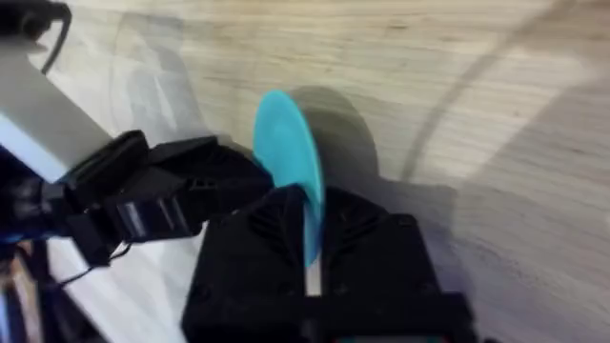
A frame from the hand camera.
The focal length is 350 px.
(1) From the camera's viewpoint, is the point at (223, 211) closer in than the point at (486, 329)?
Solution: nope
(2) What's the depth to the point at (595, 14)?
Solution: 14.2 centimeters
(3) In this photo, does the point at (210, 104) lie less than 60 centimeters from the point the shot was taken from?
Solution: yep
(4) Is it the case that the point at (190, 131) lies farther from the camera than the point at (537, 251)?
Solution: yep
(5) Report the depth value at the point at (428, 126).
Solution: 19.1 centimeters
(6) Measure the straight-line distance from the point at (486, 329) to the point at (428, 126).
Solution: 11.6 centimeters
